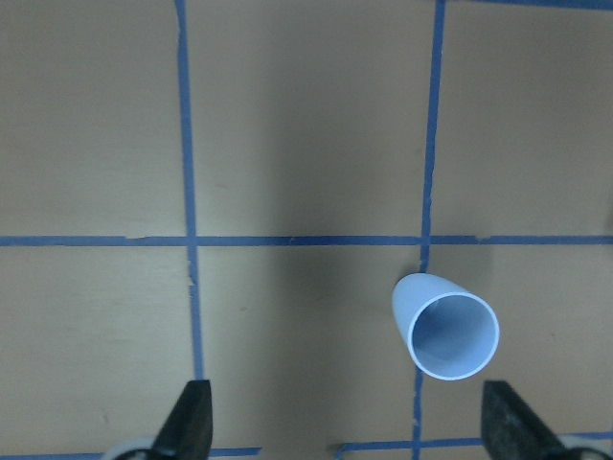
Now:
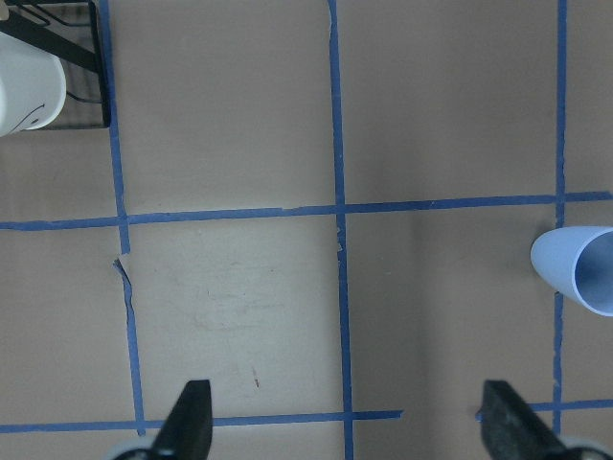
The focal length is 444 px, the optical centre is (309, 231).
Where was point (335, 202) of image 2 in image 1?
[186, 233]
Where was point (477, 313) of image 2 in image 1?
[336, 353]
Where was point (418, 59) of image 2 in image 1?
[278, 83]
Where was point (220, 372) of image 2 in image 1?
[64, 408]
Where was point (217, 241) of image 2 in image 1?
[55, 271]
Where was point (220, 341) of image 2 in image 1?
[61, 376]
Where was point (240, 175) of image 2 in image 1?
[79, 201]
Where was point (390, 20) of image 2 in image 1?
[248, 36]
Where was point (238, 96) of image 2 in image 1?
[74, 112]
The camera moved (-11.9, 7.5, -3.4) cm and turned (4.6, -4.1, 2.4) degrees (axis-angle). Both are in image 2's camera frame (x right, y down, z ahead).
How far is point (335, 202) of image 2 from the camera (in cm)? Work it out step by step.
Same point in image 1: (186, 233)
Lens distortion: small
With the camera's turn undone = (186, 233) rotated by (-4.6, 4.1, -2.4) degrees = (220, 273)
Shift in x = 220 − 335 = -115 px
Pixels from centre = 220 − 309 = -89 px
Depth = (focal length × move right − pixels from centre × move ahead) / shift = (444 × (-11.9) − (-89) × (-3.4)) / (-115) = (-5283.6 − 302.6) / (-115) = -5586.2 / (-115) = 48.6 cm
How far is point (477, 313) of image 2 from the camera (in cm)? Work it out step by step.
Same point in image 1: (336, 353)
Lens distortion: small
With the camera's turn undone = (336, 353) rotated by (-4.6, 4.1, -2.4) degrees = (375, 391)
Shift in x = 375 − 477 = -102 px
Pixels from centre = 375 − 309 = 66 px
Depth = (focal length × move right − pixels from centre × move ahead) / shift = (444 × (-11.9) − 66 × (-3.4)) / (-102) = (-5283.6 − (-224.4)) / (-102) = -5059.2 / (-102) = 49.6 cm
